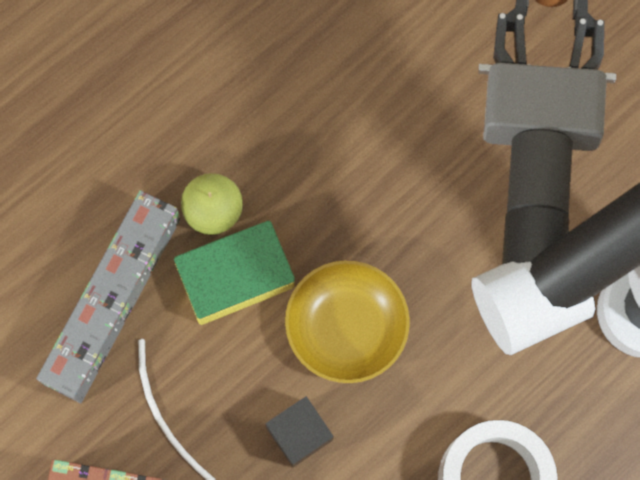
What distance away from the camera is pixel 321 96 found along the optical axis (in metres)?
1.392

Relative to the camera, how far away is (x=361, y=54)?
4.605 ft

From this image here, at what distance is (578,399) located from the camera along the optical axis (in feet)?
4.339

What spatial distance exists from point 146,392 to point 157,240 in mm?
149

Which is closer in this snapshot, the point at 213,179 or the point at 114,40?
the point at 213,179

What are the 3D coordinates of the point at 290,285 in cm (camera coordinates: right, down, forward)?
(-2.9, 4.5, 132.2)

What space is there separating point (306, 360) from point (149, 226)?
7.92 inches

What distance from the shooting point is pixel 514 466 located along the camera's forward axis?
4.283 ft

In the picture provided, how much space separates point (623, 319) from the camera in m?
1.307

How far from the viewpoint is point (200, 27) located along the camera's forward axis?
140.7cm

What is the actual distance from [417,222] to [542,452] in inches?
10.41

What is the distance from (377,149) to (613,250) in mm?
395

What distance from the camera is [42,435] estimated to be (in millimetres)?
1302

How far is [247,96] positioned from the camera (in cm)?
139.0

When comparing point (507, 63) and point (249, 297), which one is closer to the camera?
point (507, 63)

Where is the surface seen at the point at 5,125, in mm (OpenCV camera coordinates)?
(-323, -118, 1376)

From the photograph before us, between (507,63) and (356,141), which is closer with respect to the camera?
(507,63)
